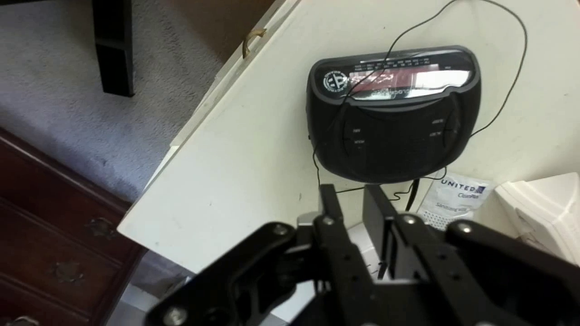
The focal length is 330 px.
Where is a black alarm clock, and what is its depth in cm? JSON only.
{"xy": [393, 107], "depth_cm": 25.3}
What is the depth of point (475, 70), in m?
0.257
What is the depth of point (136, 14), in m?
0.865
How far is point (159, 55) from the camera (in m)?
0.923
